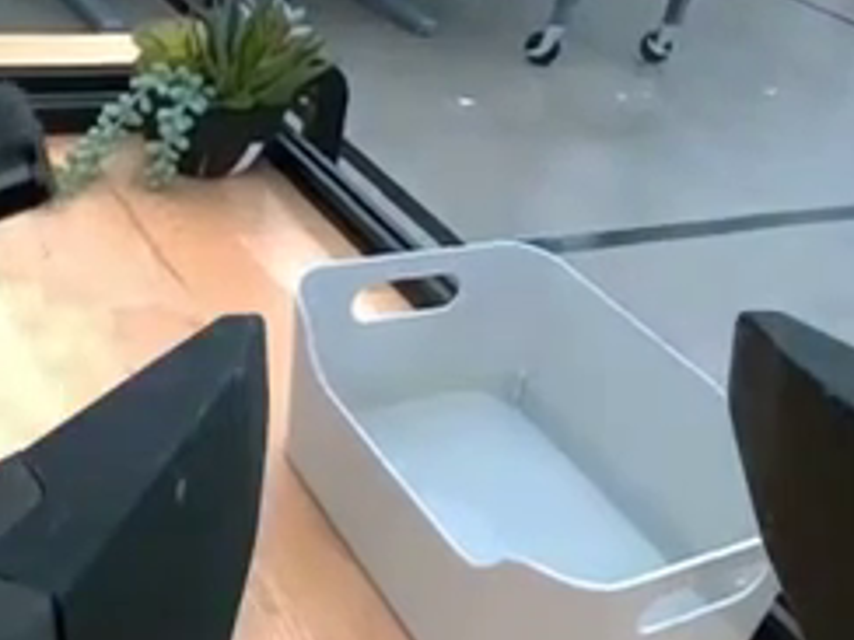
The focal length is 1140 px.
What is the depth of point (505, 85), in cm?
347.9
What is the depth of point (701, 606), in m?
0.374
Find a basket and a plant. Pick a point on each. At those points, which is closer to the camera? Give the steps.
Basket: at (509, 491), depth ~ 48.6 cm
Plant: at (208, 85), depth ~ 66.9 cm
Compare the depths: 48.6 < 66.9
Closer: basket
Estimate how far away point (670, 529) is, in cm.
46.1
